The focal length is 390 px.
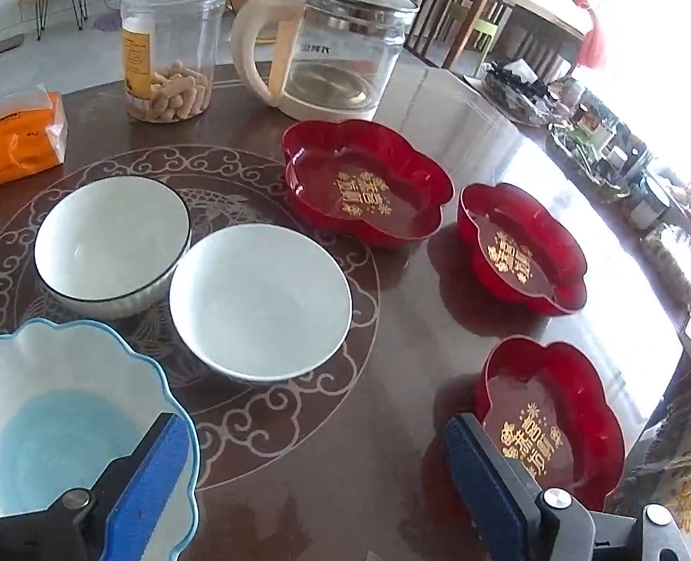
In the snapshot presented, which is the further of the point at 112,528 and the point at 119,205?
the point at 119,205

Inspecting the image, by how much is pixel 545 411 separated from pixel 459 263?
0.17 meters

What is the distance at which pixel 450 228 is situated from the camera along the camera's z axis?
1.374 ft

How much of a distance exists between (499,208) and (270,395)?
1.143ft

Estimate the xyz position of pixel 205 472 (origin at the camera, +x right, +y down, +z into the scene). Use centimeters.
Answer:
(-8.7, 12.1, 21.4)

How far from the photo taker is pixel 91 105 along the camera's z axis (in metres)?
0.39

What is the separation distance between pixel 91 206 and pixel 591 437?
471 mm

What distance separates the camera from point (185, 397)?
0.24 metres

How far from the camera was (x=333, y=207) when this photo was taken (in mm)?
374

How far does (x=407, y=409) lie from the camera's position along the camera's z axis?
0.922 feet

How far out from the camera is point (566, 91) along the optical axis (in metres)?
0.95

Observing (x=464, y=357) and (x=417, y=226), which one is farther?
(x=417, y=226)

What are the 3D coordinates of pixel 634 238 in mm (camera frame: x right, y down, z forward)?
(692, -117, 746)

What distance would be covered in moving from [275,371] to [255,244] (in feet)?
0.29

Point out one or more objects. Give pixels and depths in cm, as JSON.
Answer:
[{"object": "scalloped blue bowl", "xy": [55, 437], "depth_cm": 18.3}]

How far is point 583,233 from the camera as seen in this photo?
1.730 feet

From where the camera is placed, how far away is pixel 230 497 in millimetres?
210

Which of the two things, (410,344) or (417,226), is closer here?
(410,344)
